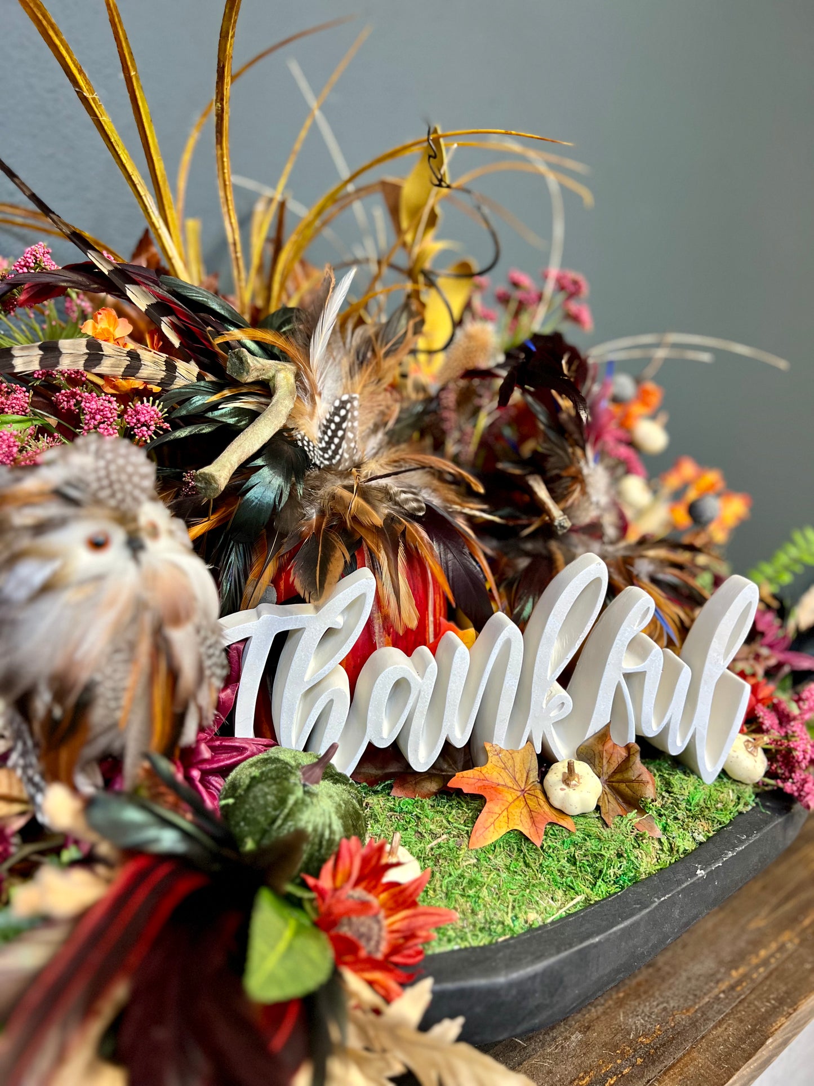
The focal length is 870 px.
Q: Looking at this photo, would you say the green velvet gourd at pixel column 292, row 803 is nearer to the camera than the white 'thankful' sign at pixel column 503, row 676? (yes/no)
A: Yes.
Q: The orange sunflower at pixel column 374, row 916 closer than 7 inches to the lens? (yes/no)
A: No.
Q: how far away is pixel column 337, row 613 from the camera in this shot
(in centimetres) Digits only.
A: 49.7
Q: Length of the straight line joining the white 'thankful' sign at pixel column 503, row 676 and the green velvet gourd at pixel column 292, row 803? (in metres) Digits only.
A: 0.159
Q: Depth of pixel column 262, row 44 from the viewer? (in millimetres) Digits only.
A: 731
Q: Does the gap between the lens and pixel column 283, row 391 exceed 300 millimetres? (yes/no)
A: Yes.
